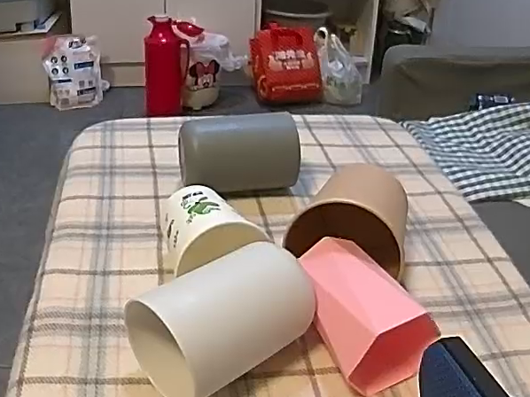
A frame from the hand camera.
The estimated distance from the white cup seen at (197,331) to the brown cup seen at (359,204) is 5 inches.
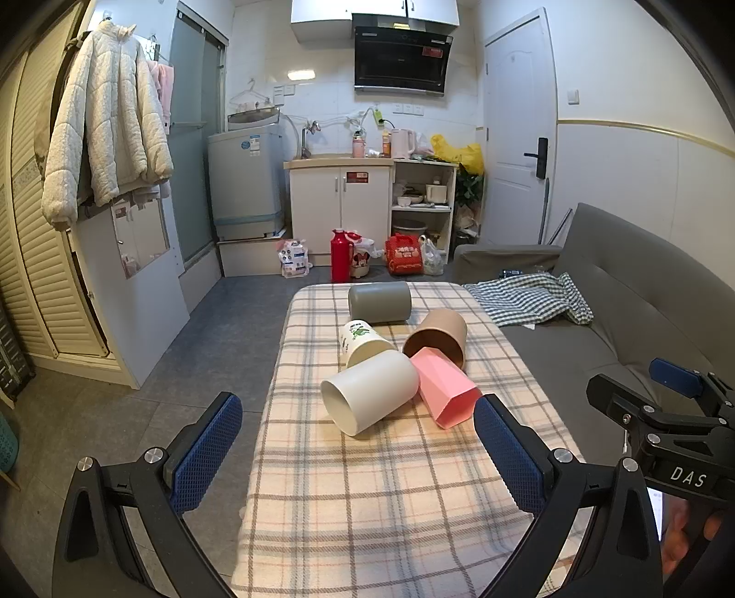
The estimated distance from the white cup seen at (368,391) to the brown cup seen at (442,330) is 5 inches.
